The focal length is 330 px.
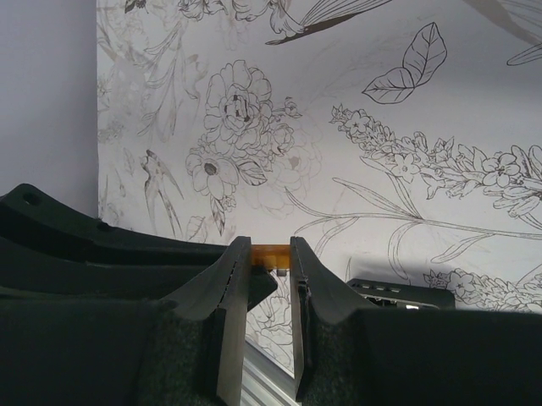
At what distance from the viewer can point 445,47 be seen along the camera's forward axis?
0.225 meters

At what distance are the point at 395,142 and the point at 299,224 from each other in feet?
0.399

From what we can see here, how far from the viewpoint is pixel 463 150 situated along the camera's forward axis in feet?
0.742

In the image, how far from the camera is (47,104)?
0.562 m

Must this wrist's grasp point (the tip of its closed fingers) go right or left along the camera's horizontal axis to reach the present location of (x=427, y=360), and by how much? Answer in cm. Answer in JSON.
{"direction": "right", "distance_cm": 2.0}

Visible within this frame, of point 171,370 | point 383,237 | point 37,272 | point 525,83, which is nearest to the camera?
point 171,370

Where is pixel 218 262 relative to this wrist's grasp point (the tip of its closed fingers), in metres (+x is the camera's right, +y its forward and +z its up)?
(-0.012, -0.041, -0.001)

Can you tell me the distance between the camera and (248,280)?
4.99 inches

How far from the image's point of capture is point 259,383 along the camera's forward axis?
405 millimetres

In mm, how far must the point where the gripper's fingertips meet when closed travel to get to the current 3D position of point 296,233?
187

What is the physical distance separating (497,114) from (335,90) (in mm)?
122

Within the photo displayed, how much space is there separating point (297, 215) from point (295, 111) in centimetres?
10.0

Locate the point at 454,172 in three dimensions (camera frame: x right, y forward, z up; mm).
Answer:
(127, 232, 22)

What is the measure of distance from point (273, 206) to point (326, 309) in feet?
0.910

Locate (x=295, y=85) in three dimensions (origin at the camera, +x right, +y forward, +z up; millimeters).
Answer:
(20, 310, 111)

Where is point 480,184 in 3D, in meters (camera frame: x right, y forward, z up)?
(0.140, 0.223, 0.014)

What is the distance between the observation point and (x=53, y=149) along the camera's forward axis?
1.955ft

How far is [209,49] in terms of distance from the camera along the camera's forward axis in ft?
1.243

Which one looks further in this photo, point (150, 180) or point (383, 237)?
point (150, 180)

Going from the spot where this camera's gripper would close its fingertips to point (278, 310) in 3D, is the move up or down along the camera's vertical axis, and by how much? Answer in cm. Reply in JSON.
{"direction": "down", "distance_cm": 9.9}

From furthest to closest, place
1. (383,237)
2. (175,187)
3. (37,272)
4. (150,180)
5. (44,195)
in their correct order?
(150,180) → (175,187) → (383,237) → (44,195) → (37,272)

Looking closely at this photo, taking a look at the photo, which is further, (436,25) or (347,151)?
(347,151)

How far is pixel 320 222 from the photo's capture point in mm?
313

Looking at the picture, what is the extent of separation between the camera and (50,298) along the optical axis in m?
0.114

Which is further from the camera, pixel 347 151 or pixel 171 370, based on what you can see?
pixel 347 151

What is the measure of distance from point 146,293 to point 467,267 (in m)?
0.216

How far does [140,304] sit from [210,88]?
0.387 m
